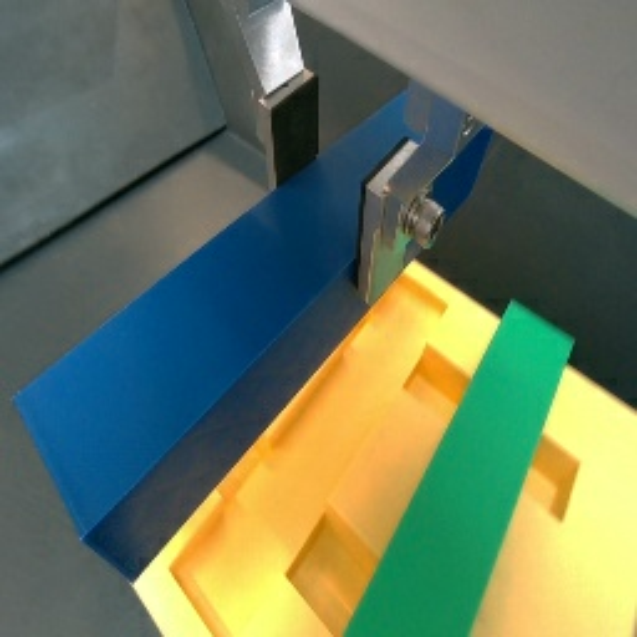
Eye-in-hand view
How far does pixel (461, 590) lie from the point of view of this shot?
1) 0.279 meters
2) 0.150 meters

2

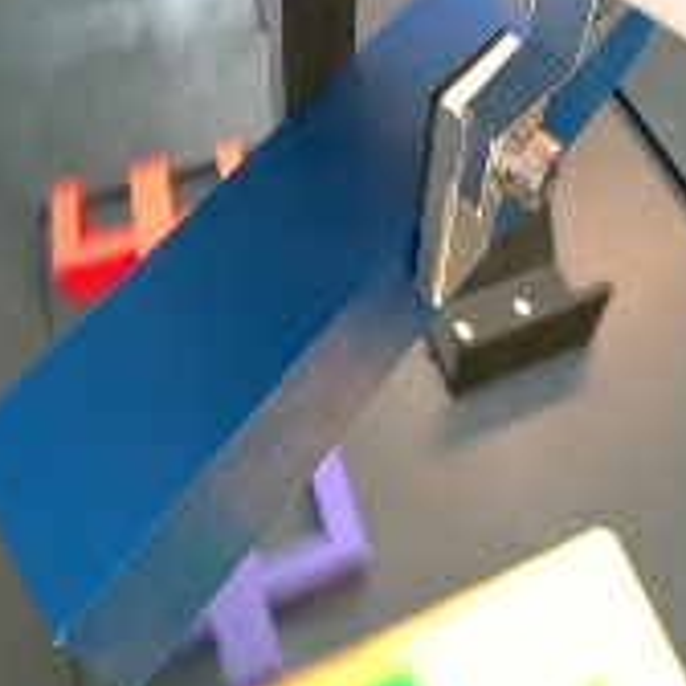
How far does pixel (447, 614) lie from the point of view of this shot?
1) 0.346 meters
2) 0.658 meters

1

